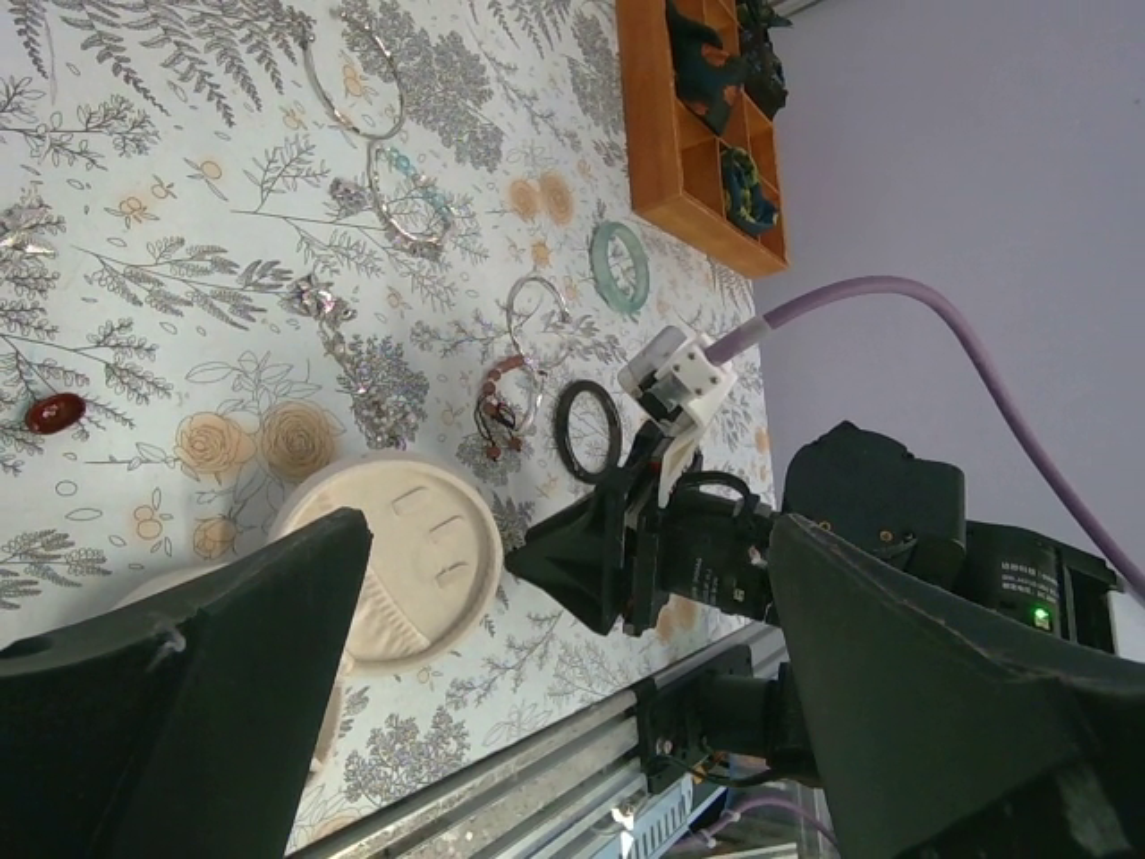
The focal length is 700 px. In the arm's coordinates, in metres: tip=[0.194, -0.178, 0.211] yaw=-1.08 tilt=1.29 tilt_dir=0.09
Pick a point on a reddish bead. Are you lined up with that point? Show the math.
Reddish bead: at (54, 412)
Going straight down, the gripper lands at: (144, 553)
Error right in the picture ≈ -0.038 m
Error up in the picture ≈ 0.048 m
Picture right, in the arm's axes = (cos(yaw), sin(yaw)) = (cos(-1.08), sin(-1.08)) = (0.471, -0.882)
Picture up, in the arm's axes = (-sin(yaw), cos(yaw)) = (0.882, 0.471)
Move = error right · picture right + error up · picture up = -0.038 · (0.471, -0.882) + 0.048 · (0.882, 0.471) = (0.024, 0.056) m
New position = tip + move = (0.194, -0.178) + (0.024, 0.056) = (0.218, -0.122) m
Length of the move = √(0.024² + 0.056²) = 0.061 m
Lined up (within 0.02 m)? 0.061 ≥ 0.02, so no
